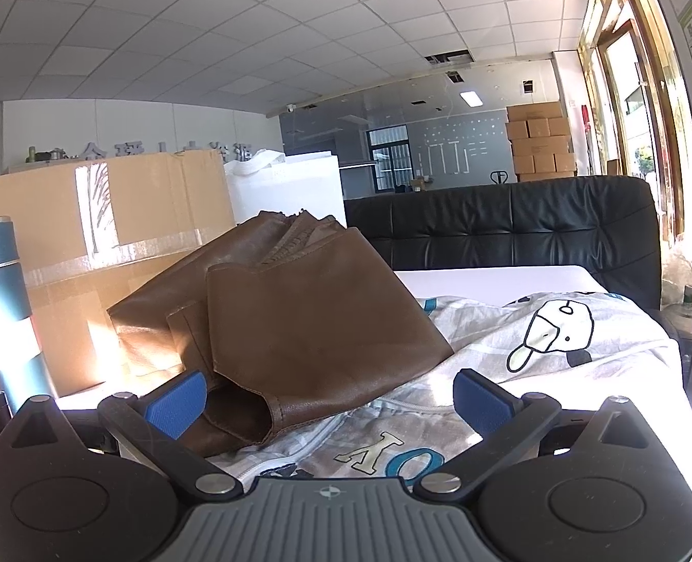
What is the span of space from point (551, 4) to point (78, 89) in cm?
475.3

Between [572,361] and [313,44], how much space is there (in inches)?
160.35

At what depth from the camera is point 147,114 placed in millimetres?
3913

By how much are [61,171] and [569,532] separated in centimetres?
51.8

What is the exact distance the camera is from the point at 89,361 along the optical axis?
15.36 inches

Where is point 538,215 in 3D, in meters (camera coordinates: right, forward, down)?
(0.767, 1.380, -0.257)

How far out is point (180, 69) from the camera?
3312 millimetres

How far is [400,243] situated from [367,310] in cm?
146.1

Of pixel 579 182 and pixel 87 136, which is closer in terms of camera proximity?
pixel 579 182

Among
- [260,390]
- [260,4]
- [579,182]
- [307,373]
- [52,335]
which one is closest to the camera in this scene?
[260,390]

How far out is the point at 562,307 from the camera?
0.31 m

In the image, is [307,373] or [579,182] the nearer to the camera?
[307,373]

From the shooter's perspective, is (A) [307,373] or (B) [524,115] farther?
(B) [524,115]

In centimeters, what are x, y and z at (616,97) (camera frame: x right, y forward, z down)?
(267.6, 274.7, -178.3)

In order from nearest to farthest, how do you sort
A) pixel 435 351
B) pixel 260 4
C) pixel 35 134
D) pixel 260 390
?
1. pixel 260 390
2. pixel 435 351
3. pixel 260 4
4. pixel 35 134

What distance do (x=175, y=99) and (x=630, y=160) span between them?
17.022 feet

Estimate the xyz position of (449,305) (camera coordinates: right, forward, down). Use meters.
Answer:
(0.109, 0.397, 0.026)

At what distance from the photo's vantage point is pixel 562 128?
3.09 m

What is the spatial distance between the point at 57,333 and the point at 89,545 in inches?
17.36

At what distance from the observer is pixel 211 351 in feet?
0.87

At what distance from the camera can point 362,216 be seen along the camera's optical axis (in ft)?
6.11

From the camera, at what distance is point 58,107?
290.2 cm

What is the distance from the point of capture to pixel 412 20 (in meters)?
3.05
